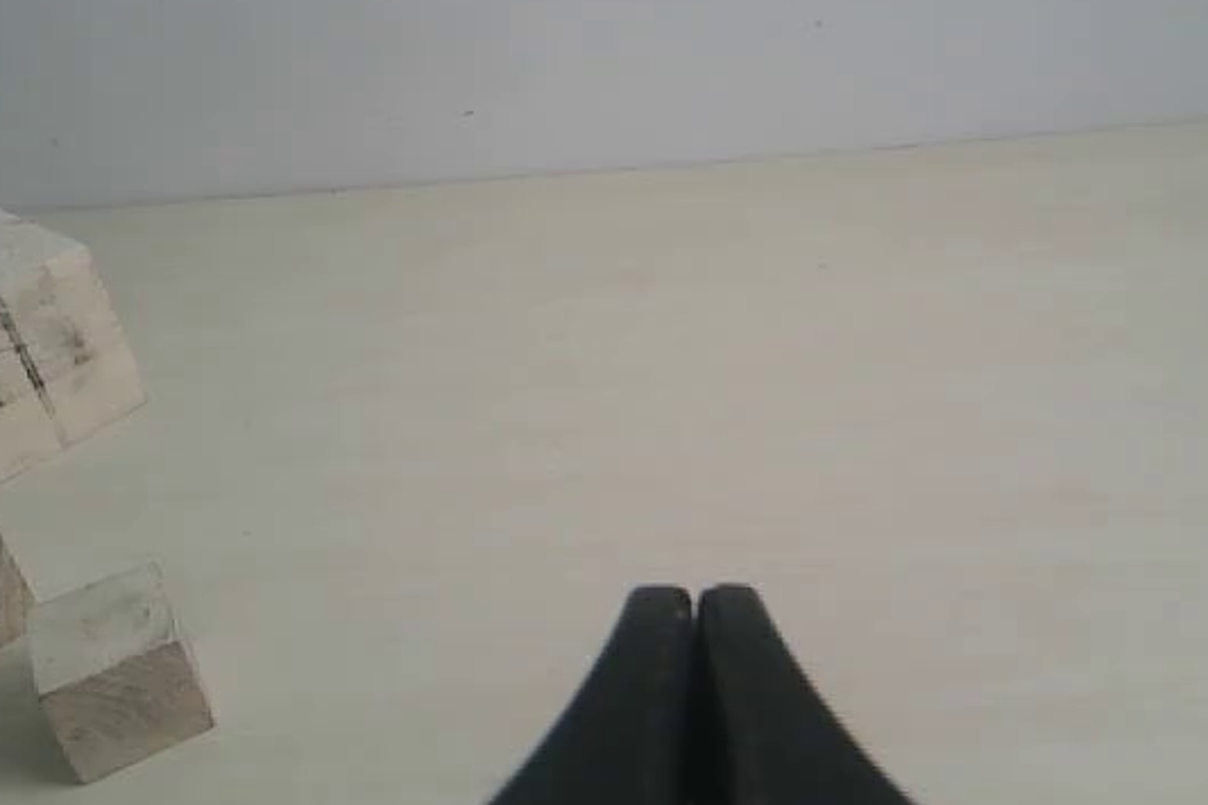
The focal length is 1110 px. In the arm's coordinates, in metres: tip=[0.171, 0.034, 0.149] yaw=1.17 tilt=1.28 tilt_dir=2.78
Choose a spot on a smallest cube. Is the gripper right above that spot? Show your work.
Smallest cube: at (121, 699)
Spot straight below the gripper: below the image
Gap right in the image: about -0.176 m
Gap up in the image: about 0.123 m
Image right, in the arm's axes = (cos(yaw), sin(yaw)) = (cos(1.17), sin(1.17)) = (0.390, 0.921)
Image up, in the arm's axes = (-sin(yaw), cos(yaw)) = (-0.921, 0.390)
Move = gap right * image right + gap up * image up = -0.176 * (0.390, 0.921) + 0.123 * (-0.921, 0.390) = (-0.182, -0.114) m
Goal = tip + move = (0.171, 0.034) + (-0.182, -0.114) = (-0.011, -0.080) m
Length of the move = sqrt((-0.182)^2 + (-0.114)^2) = 0.215 m
Lined up (within 0.02 m)? 0.215 >= 0.02, so no
